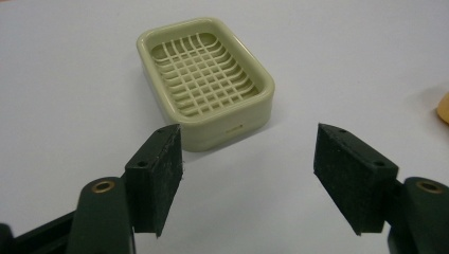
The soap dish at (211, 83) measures 8 cm across.
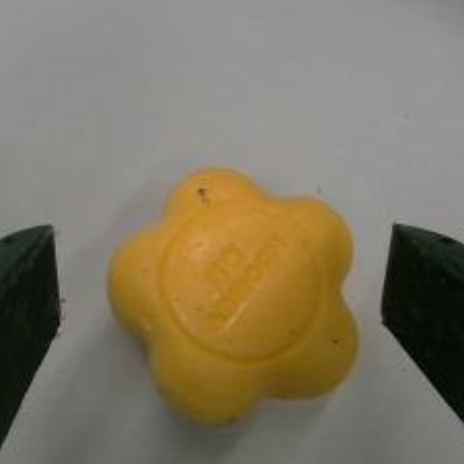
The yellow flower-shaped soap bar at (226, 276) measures 6 cm across.
